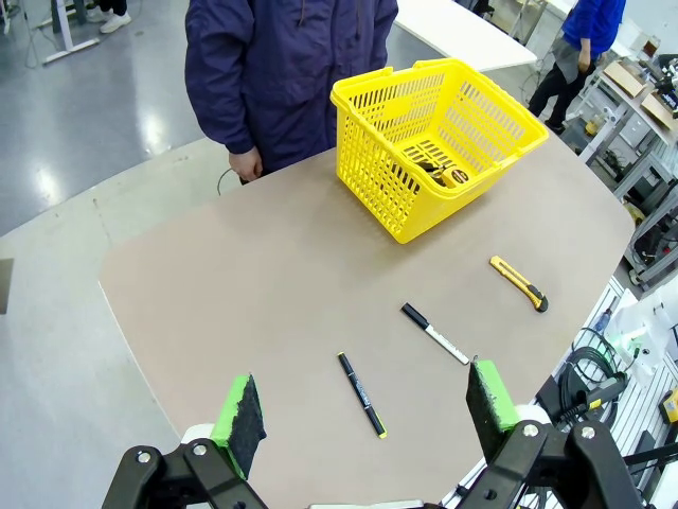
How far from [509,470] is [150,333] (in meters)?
0.523

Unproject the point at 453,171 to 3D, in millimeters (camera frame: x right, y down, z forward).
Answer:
(226, -214, 759)

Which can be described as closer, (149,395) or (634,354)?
(634,354)

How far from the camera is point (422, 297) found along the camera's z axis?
0.618 meters

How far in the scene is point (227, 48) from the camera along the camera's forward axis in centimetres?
60.2

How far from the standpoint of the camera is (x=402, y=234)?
62.0 cm

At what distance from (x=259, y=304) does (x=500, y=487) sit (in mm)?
504

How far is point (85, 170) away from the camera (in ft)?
5.333

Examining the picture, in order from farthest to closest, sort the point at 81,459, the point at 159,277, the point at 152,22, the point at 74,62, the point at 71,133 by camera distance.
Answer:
the point at 152,22, the point at 74,62, the point at 71,133, the point at 81,459, the point at 159,277

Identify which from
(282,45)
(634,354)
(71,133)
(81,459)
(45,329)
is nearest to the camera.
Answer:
(282,45)

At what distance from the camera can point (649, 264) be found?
1968 millimetres

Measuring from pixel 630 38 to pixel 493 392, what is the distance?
3451 mm

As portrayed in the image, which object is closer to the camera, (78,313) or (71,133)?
(78,313)

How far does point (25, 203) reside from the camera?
1463 mm

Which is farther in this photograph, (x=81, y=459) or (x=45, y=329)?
(x=45, y=329)

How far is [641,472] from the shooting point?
68.7 cm

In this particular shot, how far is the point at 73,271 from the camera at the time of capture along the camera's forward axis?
138.9 cm

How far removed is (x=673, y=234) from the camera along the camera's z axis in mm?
1979

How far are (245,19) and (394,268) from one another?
525 mm

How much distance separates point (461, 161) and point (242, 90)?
496 mm

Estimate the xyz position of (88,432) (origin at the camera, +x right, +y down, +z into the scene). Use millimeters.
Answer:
(-968, 596, 1127)

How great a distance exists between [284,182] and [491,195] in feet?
1.436

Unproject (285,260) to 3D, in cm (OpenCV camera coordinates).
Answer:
(-9.5, -2.1, 59.6)
